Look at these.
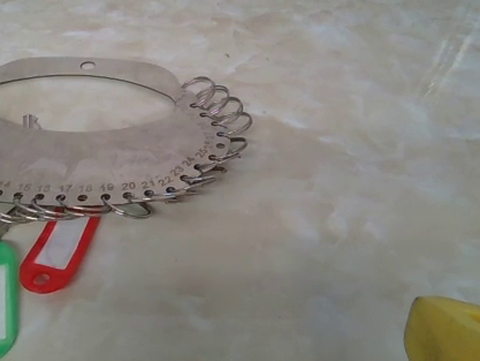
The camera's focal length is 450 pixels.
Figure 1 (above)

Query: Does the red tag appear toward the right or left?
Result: left
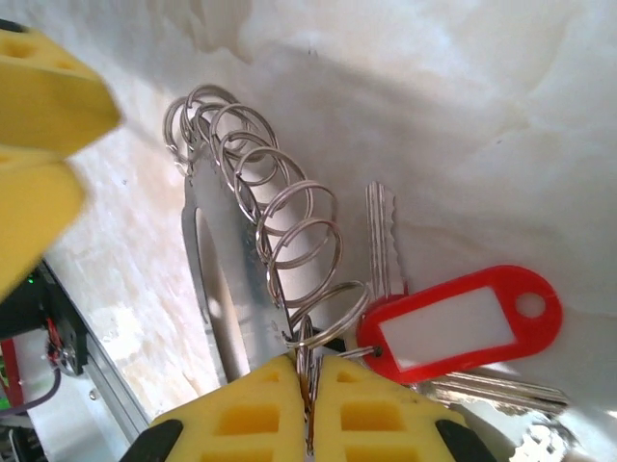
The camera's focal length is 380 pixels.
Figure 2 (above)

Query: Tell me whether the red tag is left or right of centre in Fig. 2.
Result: right
